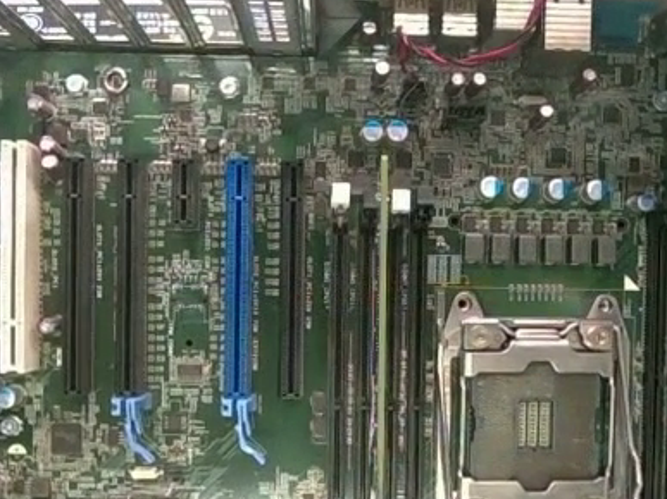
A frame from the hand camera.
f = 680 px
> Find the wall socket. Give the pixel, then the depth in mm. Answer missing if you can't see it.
missing
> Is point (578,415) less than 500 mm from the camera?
Yes
